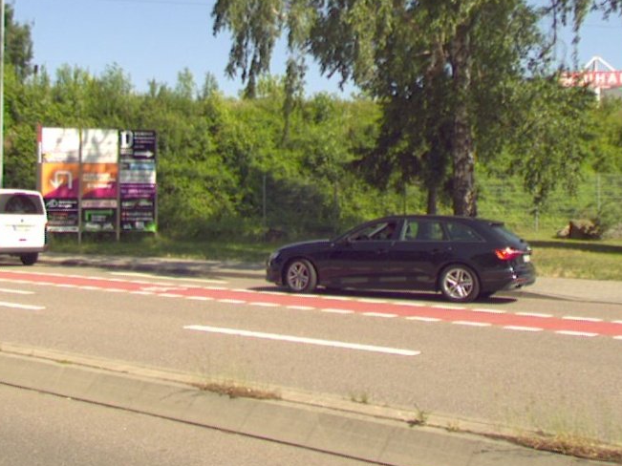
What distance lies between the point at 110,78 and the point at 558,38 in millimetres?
23126

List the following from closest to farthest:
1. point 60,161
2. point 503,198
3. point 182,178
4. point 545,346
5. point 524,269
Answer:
point 545,346 → point 524,269 → point 60,161 → point 182,178 → point 503,198

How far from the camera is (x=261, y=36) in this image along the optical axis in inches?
813

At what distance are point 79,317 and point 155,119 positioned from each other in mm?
27973

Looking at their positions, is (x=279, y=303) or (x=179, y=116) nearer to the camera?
(x=279, y=303)

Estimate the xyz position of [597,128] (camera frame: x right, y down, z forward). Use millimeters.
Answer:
(7333, -2638, 25139)

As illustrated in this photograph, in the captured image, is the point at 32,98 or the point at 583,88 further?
the point at 32,98

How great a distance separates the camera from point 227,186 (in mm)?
37958

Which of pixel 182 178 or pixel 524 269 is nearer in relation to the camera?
pixel 524 269

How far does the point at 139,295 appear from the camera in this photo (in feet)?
54.3

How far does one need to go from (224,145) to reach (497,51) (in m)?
16.5

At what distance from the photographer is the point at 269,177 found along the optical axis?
39395 mm

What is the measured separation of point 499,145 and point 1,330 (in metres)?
17.6

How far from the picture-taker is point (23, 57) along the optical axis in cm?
5690

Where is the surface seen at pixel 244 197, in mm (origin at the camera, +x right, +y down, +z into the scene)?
(-2666, -1360, 37387)

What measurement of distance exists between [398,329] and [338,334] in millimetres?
1009

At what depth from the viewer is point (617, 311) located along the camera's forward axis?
15.4 meters

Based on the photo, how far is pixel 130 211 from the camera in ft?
105

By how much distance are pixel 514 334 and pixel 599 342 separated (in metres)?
1.01

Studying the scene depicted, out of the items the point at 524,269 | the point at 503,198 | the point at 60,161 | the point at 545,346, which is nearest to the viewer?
the point at 545,346

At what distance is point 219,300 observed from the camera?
15907 millimetres

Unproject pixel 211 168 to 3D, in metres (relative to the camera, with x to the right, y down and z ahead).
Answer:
(-4.08, -2.54, 38.59)

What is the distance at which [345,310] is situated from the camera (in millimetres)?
14370
